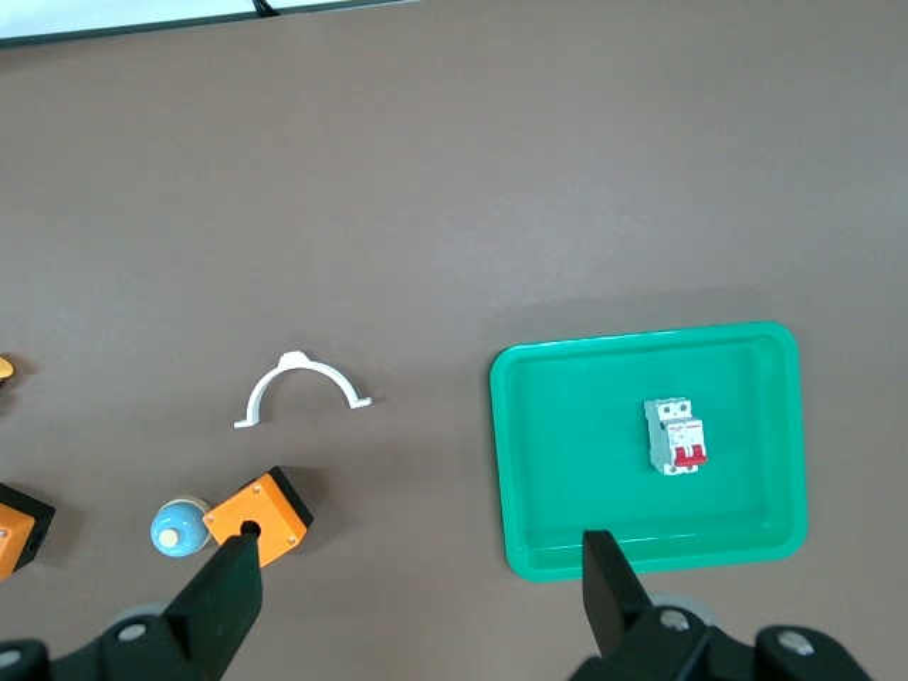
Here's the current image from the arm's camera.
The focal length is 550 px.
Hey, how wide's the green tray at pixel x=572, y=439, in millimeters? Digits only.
337

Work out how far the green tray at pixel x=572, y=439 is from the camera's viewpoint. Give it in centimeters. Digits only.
62.5

